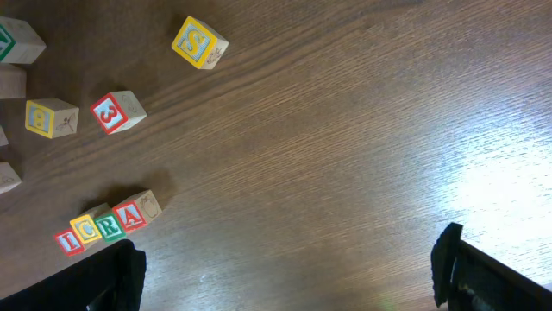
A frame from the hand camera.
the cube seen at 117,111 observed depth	25.8 centimeters
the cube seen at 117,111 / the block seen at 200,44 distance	10.2 centimeters
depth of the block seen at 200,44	22.9 centimeters
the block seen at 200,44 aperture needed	3.9 centimeters
